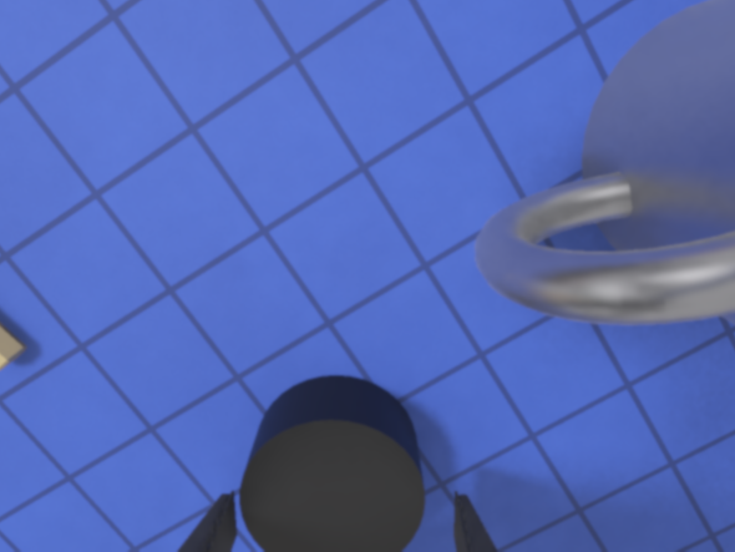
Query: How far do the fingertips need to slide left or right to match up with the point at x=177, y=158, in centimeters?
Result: Left by 4.2 centimeters.
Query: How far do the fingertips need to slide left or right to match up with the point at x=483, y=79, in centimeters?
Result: Right by 3.4 centimeters.
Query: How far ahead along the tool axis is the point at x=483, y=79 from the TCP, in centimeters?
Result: 1.3 centimeters.
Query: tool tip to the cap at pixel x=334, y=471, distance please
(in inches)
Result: 0.7 inches.
